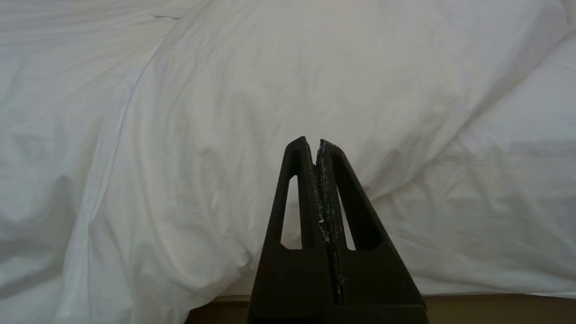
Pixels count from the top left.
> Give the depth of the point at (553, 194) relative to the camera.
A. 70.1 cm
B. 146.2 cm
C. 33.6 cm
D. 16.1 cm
C.
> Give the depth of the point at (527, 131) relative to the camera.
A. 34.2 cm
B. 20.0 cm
A.
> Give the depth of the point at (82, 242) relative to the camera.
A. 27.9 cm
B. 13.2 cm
A.
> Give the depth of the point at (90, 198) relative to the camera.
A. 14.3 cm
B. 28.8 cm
B.
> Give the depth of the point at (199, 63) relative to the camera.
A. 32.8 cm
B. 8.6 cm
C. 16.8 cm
A.
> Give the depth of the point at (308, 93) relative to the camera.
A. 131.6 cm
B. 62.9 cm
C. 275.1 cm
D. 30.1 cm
D.
